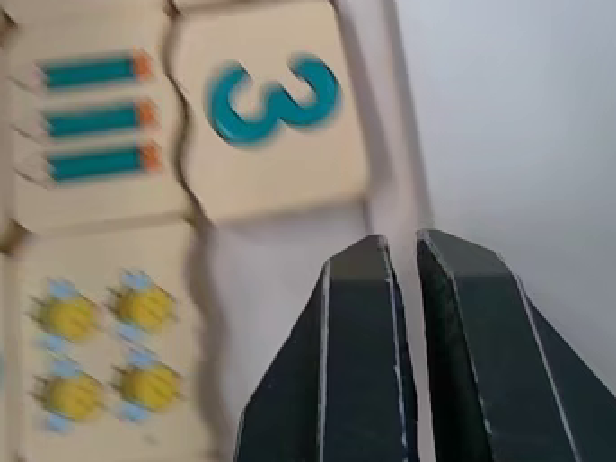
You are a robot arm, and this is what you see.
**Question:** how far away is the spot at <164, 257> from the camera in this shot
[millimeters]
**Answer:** About 111mm.

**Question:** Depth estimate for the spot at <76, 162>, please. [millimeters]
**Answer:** I'd say 114mm.

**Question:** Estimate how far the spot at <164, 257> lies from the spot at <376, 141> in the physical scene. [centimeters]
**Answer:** ~4cm

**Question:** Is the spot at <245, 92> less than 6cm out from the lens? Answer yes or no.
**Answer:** No

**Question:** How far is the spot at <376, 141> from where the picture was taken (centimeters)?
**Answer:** The spot at <376, 141> sits about 12cm away.

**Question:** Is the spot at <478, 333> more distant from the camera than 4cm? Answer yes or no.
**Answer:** Yes

